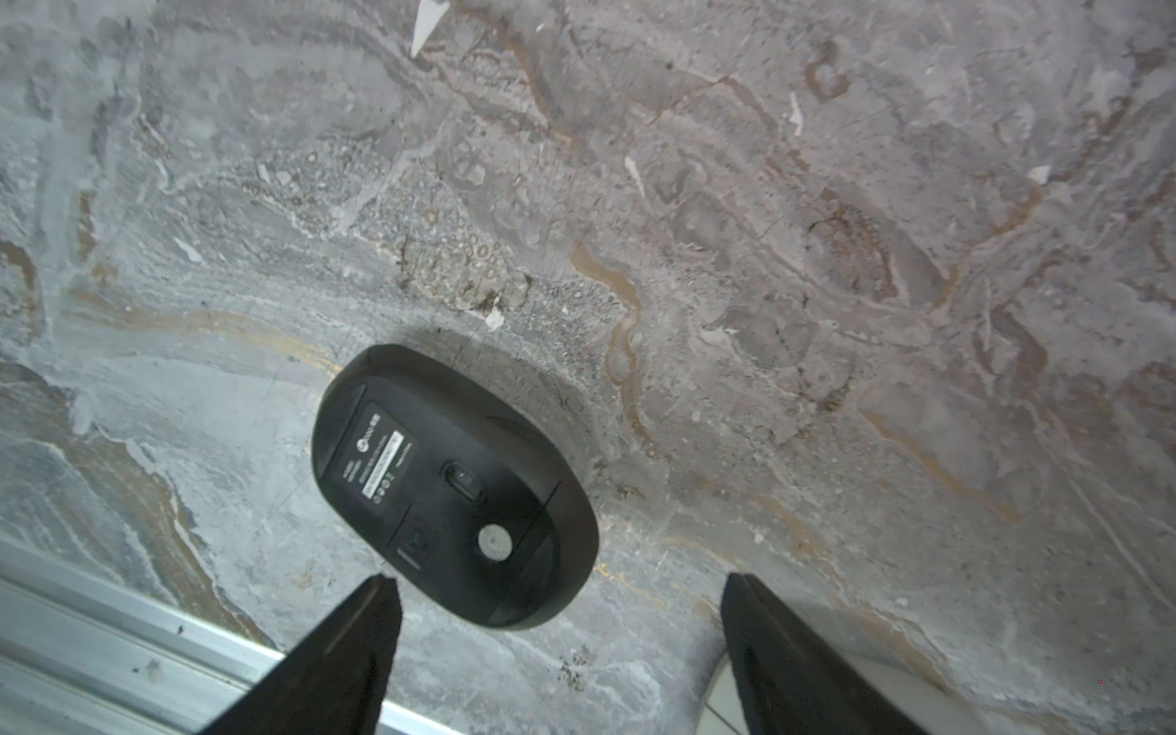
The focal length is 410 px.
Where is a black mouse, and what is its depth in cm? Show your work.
Position in the image: (451, 483)
Edge pixels: (328, 387), (578, 589)
Size in pixels = √((578 − 328)² + (589 − 387)²) = 321 px
Actual size ≈ 9.5 cm
Distance = focal length × actual size ÷ size in pixels = 410 × 9.5 ÷ 321 = 12.1 cm
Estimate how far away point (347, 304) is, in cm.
14.6
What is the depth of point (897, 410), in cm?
14.3
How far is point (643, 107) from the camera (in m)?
0.138
